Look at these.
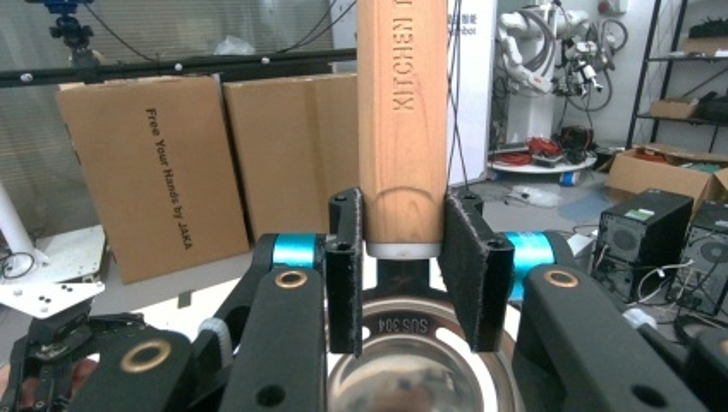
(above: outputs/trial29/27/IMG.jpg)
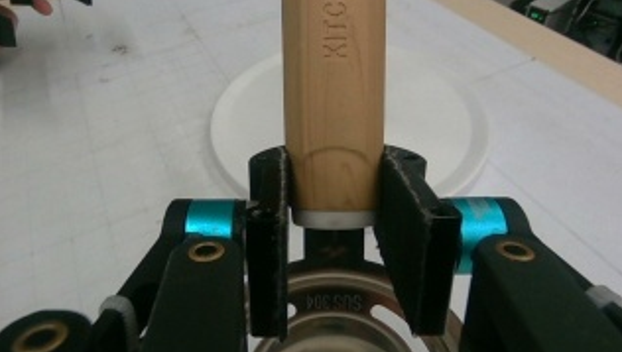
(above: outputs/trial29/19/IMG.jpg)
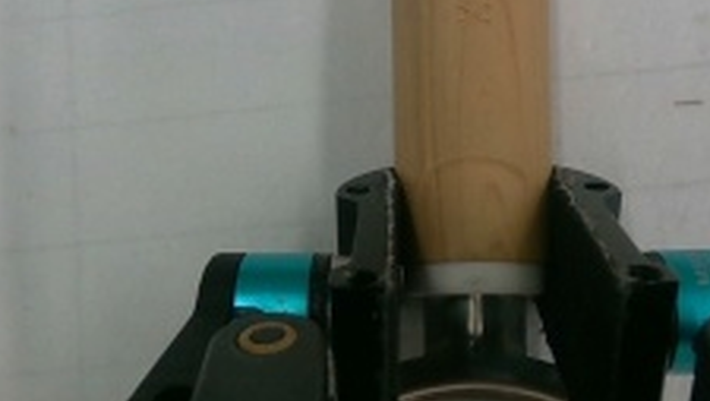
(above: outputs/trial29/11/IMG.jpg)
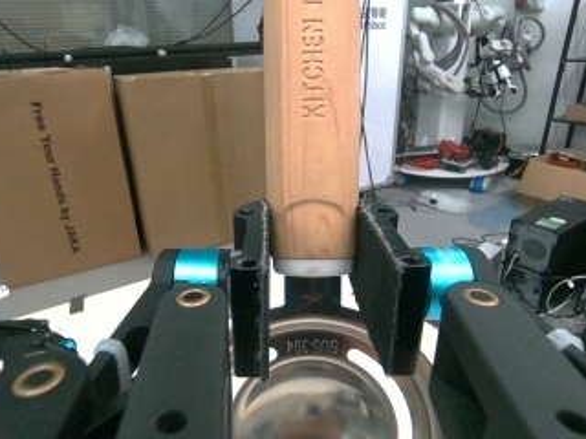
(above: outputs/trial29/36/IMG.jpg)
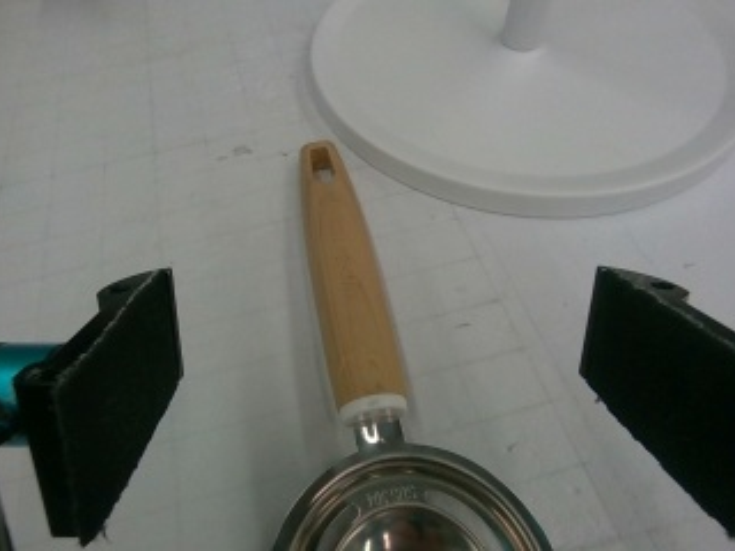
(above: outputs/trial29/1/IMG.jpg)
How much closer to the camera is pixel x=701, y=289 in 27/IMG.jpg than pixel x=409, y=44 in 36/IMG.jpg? 1.21m
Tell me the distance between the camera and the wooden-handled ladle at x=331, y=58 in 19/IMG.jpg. Roughly 0.10m
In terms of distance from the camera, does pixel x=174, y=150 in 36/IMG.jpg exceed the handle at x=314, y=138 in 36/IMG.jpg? Yes
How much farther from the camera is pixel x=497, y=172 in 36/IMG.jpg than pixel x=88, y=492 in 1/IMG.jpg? 2.69m
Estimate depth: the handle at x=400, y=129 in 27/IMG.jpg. Roughly 0.11m
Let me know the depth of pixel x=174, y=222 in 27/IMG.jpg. Roughly 1.87m
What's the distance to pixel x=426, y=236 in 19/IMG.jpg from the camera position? Roughly 0.07m
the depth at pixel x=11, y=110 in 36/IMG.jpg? Roughly 1.57m
